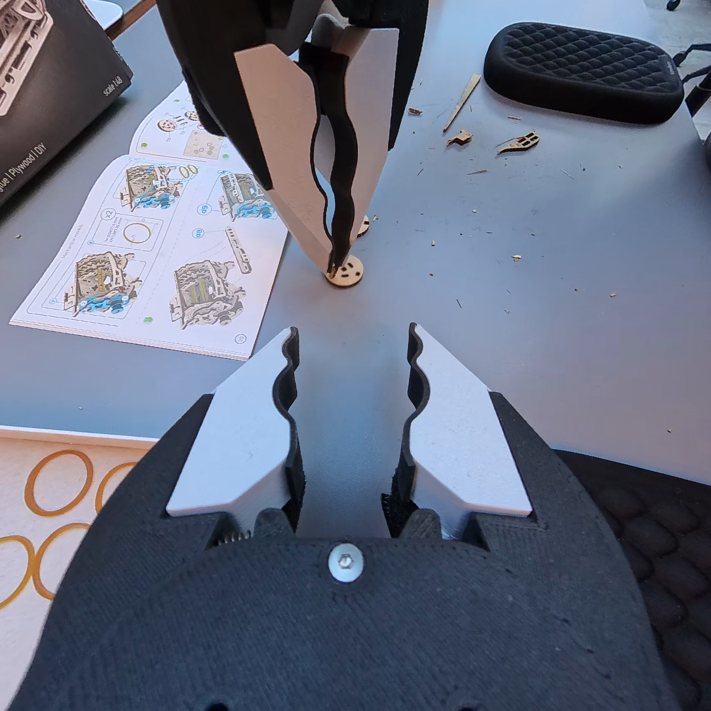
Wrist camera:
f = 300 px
Prompt: What's the distance between the point at x=68, y=376 and the point at x=387, y=249, in cm? Digits only.
Response: 20.2

Prompt: Is it the case that the point at x=705, y=26 is closer to the camera than the point at x=69, y=642? Write 1 for yes and 0 for no.
Response: 0

Prompt: What's the as-the-crow-flies distance from the point at x=64, y=381 to the point at x=69, y=642, in cm? Digits only.
Response: 16.4

Prompt: is the point at x=64, y=381 nearer to camera compared to the point at x=657, y=36
Write 1 for yes and 0 for no.
Response: 1

